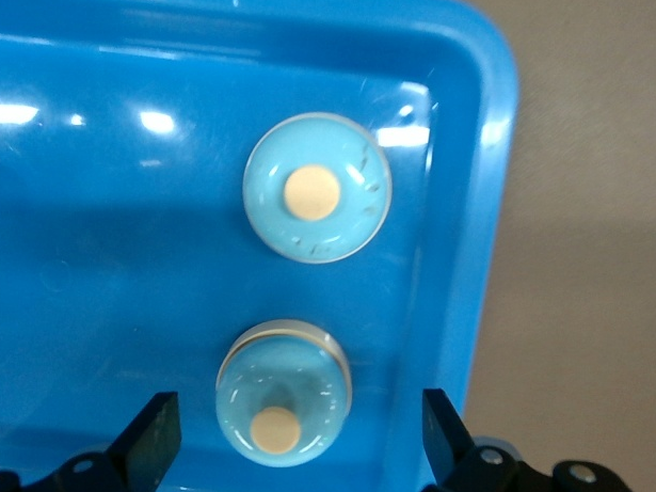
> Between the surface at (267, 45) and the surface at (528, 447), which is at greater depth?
surface at (528, 447)
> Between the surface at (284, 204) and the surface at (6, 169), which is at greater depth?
surface at (6, 169)
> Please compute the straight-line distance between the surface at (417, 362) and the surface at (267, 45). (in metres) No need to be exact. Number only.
0.15
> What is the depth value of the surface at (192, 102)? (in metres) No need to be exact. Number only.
0.18
